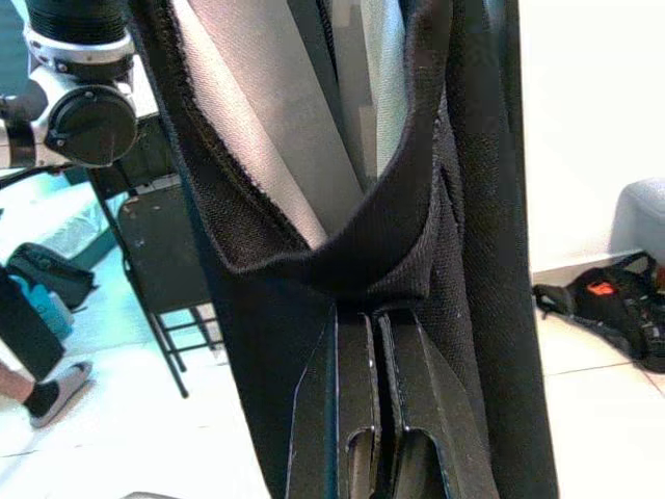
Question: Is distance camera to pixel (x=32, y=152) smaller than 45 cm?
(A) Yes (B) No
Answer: (A) Yes

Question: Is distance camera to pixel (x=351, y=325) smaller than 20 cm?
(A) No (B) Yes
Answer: (B) Yes

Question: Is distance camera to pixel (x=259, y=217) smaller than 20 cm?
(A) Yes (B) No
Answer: (A) Yes

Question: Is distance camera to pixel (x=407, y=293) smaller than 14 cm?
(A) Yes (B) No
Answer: (A) Yes

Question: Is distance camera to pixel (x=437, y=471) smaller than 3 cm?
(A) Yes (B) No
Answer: (B) No

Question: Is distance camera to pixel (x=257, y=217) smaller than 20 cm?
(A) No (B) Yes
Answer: (B) Yes

